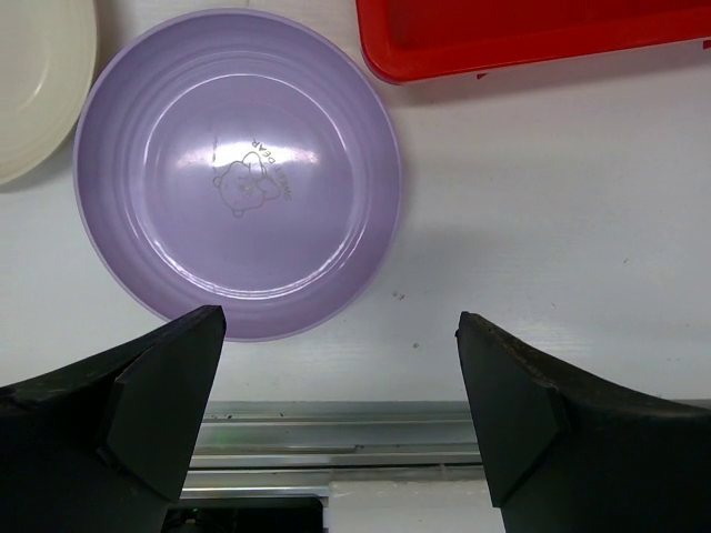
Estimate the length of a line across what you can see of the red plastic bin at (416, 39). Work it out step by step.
Physical size: about 15.1 cm
Opposite edges: (361, 41), (676, 41)
Apparent size = 676 - 361 = 315 px
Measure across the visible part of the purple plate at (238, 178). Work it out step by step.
Physical size: about 19.7 cm
Opposite edges: (79, 121), (395, 223)
Apparent size = sqrt((395 - 79)^2 + (223 - 121)^2) = 332 px
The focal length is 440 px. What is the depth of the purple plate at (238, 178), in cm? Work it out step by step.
Depth = focal length * physical size / apparent size = 440 * 19.7 / 332 = 26.1 cm
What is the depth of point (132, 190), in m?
0.28
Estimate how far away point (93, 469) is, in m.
0.08
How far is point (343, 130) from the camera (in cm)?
28.1
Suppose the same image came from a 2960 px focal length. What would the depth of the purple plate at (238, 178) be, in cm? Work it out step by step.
Depth = focal length * physical size / apparent size = 2960 * 19.7 / 332 = 175.6 cm
